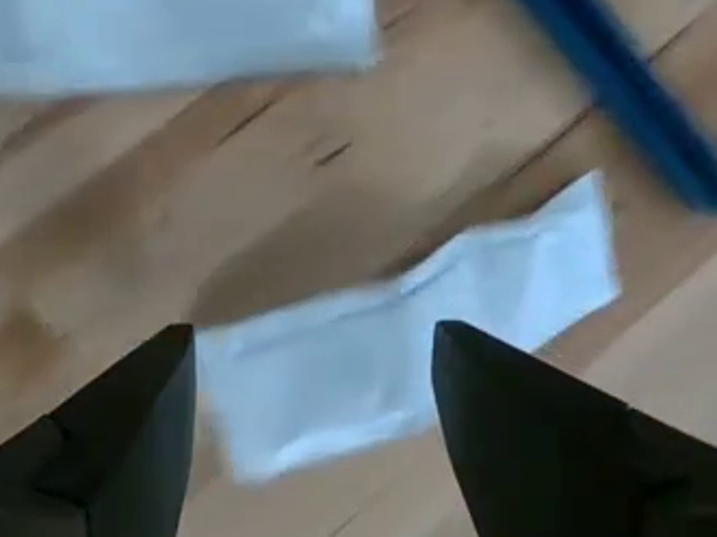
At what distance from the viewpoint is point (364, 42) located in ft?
0.386

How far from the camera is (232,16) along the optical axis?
10.8 centimetres

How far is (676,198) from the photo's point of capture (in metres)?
0.151

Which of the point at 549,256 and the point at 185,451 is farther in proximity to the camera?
the point at 549,256

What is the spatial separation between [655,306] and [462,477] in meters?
0.074

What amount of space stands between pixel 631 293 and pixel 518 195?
0.111 feet

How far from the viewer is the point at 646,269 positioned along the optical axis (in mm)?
151

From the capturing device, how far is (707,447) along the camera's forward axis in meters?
0.072

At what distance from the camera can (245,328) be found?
0.385ft

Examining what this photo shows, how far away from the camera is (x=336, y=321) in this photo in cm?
12.2

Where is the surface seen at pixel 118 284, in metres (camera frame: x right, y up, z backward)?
(-0.040, -0.003, -0.111)

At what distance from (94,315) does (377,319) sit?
4.8 cm

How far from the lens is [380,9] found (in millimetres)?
120

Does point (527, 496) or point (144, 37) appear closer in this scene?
point (527, 496)

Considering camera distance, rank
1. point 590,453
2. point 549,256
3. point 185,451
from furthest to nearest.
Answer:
point 549,256 > point 185,451 > point 590,453

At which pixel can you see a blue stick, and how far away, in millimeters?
[562,14], 125 millimeters

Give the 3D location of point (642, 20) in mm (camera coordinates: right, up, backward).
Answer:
(54, 48, -140)

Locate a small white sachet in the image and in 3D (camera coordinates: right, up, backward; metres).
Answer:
(408, 351), at (0.008, -0.015, -0.127)

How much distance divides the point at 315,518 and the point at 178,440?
0.168 feet
